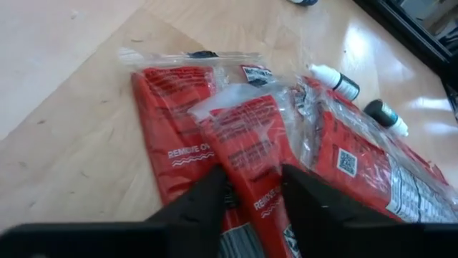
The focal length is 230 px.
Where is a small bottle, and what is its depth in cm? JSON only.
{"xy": [377, 110], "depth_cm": 19.1}
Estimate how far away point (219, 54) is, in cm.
14.5
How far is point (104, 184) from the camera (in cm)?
8.8
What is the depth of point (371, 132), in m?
0.141
